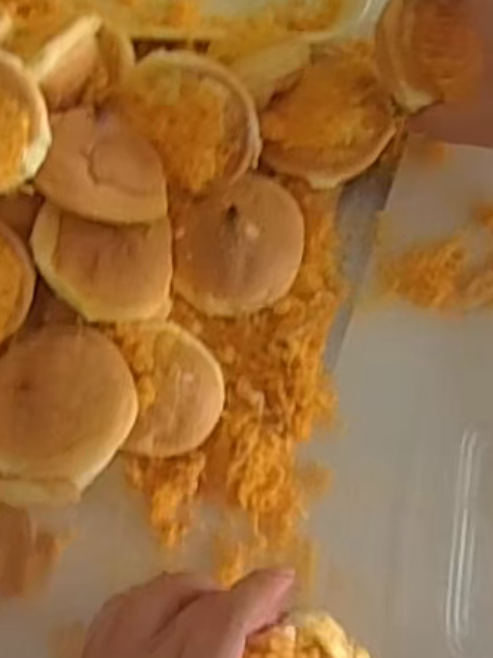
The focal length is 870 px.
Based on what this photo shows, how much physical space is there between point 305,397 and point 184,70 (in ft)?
0.59

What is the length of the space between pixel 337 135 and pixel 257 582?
23.1 cm

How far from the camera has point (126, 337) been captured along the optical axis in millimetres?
441

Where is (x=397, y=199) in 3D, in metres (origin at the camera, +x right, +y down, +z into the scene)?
(0.087, -0.076, 0.508)

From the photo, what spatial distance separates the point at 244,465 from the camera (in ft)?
1.52

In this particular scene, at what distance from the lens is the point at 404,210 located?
506mm

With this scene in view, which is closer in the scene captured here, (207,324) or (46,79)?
(46,79)

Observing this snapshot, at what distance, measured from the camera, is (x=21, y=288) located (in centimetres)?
42.1

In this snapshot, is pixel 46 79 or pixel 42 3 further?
pixel 42 3

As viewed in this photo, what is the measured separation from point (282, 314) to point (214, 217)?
0.213 ft

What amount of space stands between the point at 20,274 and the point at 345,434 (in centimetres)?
18.9

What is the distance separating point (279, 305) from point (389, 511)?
119 mm

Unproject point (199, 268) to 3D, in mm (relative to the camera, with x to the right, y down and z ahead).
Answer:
(-25, -33, 462)

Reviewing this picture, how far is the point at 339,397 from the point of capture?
0.48 meters

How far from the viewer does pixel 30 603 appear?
0.46 metres

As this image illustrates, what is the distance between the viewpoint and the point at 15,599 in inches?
18.01

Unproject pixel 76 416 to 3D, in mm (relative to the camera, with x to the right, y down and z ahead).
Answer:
(-79, 39, 410)

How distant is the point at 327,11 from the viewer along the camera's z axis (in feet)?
1.68

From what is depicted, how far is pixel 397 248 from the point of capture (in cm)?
49.9

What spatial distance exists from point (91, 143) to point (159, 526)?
7.63 inches
